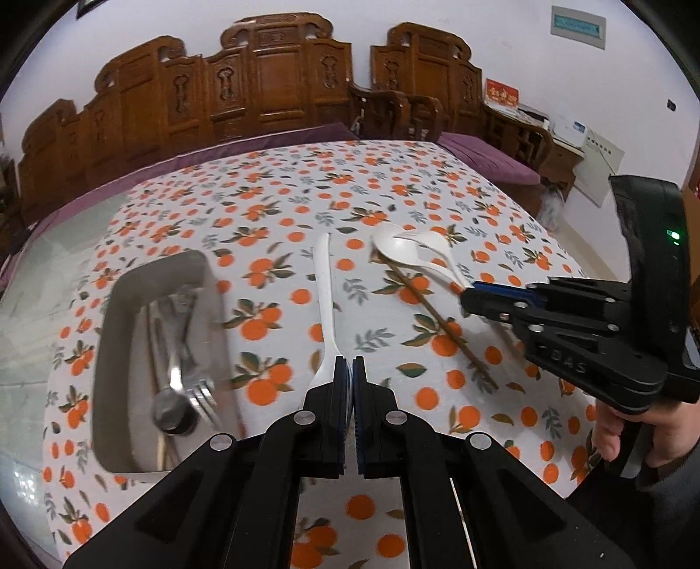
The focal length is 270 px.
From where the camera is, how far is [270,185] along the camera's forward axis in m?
0.444

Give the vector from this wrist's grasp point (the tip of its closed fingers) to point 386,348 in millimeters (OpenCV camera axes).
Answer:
(34, 12, 113)

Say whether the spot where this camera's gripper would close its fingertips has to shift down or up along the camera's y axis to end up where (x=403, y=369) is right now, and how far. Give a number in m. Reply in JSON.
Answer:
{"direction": "down", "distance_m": 0.029}

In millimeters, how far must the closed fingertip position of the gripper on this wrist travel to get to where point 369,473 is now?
67

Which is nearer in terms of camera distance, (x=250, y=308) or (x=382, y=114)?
(x=250, y=308)

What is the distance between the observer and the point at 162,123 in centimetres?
82.7

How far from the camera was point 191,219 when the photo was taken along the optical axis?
0.372 metres

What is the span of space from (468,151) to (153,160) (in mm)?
1434

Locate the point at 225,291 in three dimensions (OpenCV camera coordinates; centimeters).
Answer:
(-13.8, -0.7, 27.8)

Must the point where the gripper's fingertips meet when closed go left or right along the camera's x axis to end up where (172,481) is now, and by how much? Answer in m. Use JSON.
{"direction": "left", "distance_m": 0.046}

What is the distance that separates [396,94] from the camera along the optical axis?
25.53 inches

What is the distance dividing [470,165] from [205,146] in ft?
3.756

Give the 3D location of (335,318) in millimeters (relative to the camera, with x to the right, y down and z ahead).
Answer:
(-13, 20, 263)

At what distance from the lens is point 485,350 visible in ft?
0.801

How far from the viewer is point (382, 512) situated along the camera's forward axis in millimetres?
150

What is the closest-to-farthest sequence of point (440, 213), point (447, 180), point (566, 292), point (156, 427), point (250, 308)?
point (566, 292) → point (156, 427) → point (250, 308) → point (440, 213) → point (447, 180)

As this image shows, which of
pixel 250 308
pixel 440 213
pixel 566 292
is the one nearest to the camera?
pixel 566 292

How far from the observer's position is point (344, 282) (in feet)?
0.967

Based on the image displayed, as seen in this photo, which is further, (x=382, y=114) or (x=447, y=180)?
(x=382, y=114)

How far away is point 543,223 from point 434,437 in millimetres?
1854

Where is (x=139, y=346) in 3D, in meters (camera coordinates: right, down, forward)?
(-0.226, 0.052, 0.221)

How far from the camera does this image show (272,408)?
7.92 inches

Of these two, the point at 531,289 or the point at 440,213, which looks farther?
the point at 440,213

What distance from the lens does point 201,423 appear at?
0.603 ft

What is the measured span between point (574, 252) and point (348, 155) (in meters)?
1.563

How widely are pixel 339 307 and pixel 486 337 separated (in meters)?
0.158

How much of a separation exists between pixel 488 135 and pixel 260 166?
1.385m
